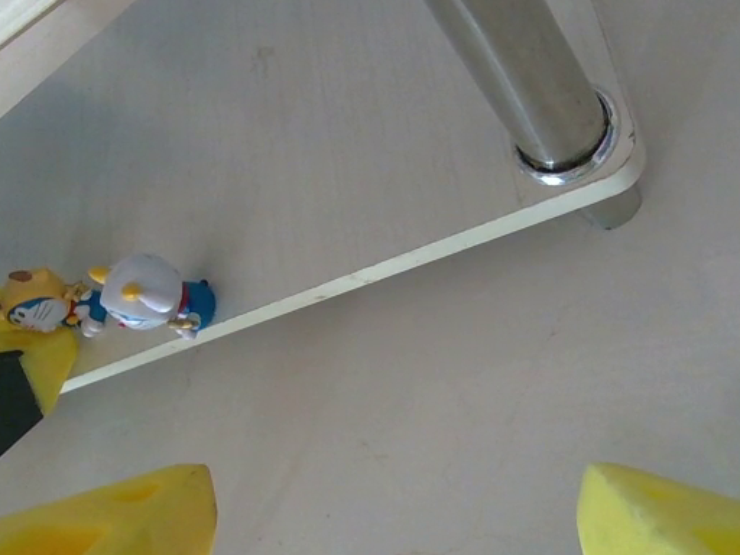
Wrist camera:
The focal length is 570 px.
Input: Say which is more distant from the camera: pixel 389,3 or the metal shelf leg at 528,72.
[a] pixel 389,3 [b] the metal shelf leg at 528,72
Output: [a] pixel 389,3
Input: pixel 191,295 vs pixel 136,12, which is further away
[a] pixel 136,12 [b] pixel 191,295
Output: [a] pixel 136,12
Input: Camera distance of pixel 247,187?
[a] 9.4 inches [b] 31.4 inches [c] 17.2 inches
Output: [a] 9.4 inches
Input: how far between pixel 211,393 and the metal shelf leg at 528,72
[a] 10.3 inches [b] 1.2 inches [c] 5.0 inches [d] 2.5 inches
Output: [a] 10.3 inches
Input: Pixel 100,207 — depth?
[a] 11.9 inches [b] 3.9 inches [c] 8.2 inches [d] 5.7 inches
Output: [a] 11.9 inches
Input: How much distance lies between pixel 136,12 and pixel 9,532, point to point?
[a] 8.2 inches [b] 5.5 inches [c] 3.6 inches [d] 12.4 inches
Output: [d] 12.4 inches
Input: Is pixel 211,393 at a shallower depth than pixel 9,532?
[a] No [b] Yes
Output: [a] No
